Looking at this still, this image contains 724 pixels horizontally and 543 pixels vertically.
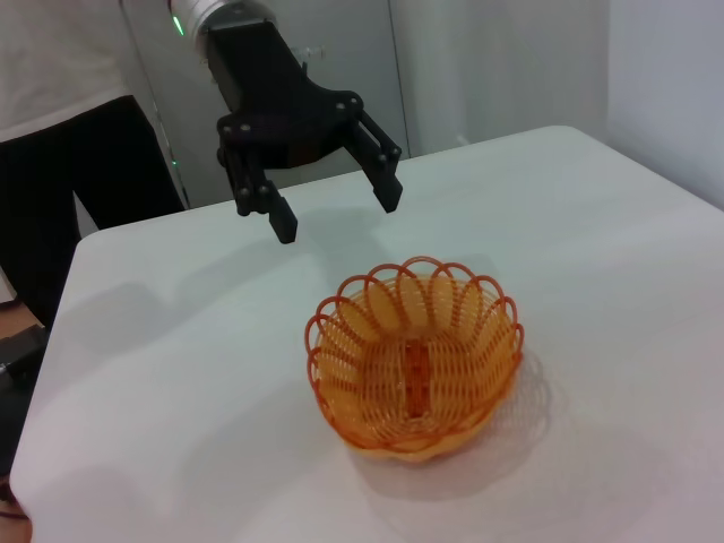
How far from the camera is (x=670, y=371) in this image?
46.7 cm

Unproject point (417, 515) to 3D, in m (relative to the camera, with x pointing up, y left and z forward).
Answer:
(-0.138, -0.027, 0.392)

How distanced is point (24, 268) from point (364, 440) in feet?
3.898

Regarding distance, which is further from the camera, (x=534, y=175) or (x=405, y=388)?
(x=534, y=175)

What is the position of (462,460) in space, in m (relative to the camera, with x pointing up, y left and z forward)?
(-0.115, -0.057, 0.422)

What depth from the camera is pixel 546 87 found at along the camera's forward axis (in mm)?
1078

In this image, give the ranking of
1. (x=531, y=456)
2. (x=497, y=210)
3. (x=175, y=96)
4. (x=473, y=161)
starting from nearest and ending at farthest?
(x=531, y=456), (x=497, y=210), (x=473, y=161), (x=175, y=96)

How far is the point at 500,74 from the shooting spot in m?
1.253

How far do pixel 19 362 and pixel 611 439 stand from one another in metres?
1.702

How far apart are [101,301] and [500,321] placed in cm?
37.9

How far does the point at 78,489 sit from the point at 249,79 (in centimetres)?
28.3

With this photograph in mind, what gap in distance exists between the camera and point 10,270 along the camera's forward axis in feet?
4.461

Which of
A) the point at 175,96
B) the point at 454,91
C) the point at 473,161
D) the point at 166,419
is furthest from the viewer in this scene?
the point at 175,96

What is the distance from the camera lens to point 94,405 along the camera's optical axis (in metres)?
0.513

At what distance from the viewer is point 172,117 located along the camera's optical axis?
1.946 metres

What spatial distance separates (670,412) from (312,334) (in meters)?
0.266

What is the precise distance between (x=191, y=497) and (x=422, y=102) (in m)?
1.515

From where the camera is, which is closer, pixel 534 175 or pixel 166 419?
pixel 166 419

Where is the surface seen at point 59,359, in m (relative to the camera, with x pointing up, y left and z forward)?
(-0.071, 0.256, 0.570)

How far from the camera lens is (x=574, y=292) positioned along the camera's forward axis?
22.00 inches

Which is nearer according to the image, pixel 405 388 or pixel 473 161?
pixel 405 388

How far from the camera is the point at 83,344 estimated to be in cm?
58.4

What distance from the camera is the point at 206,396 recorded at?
505 mm
